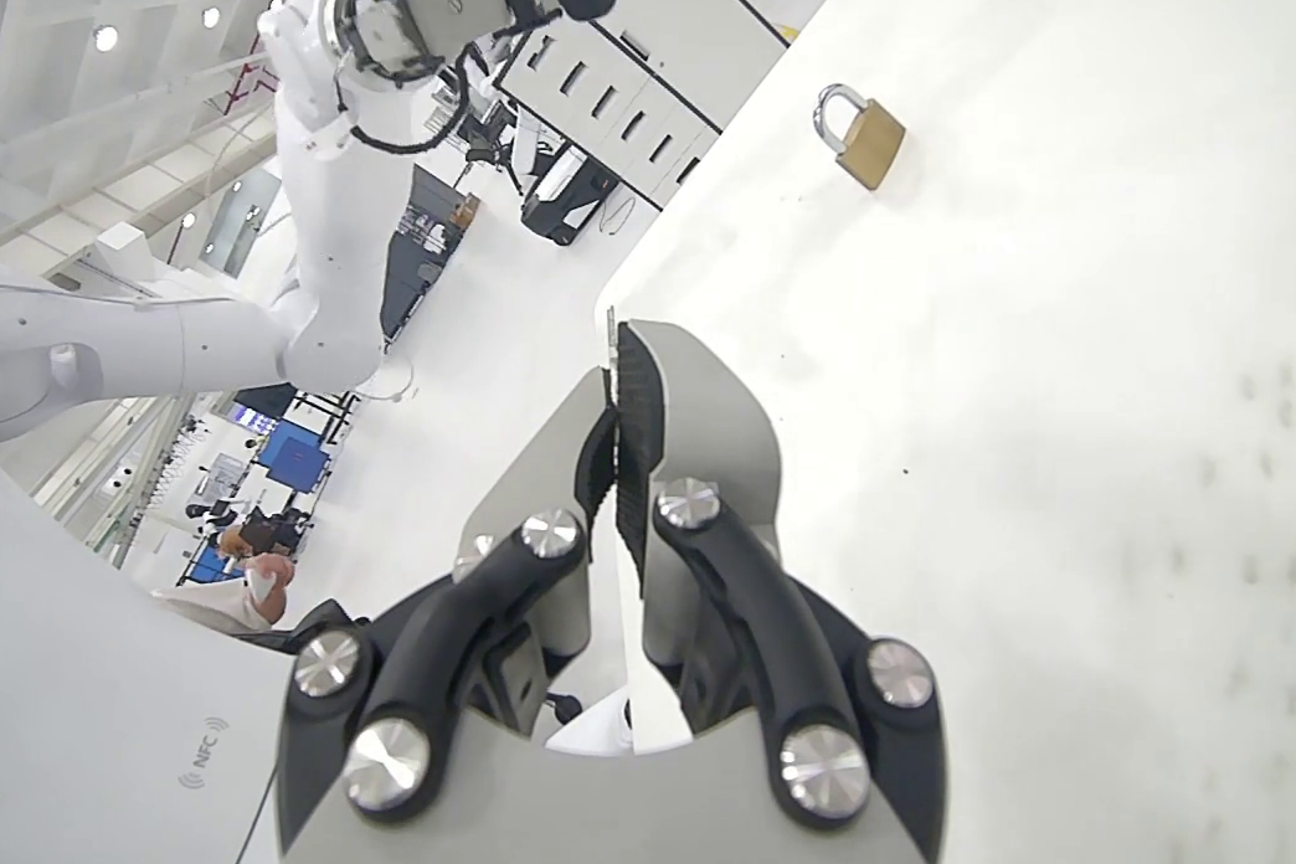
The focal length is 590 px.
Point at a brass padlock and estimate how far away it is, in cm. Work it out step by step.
Pixel: (874, 134)
Opposite edges: (836, 155), (879, 103)
Apparent span = √((879 − 836)² + (155 − 103)²) = 67 px
Real span ≈ 4.2 cm
Depth = focal length × real span ÷ apparent span = 590 × 4.2 ÷ 67 = 37.0 cm
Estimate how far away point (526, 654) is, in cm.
8.1
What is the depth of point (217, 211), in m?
5.166
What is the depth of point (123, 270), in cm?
452.3
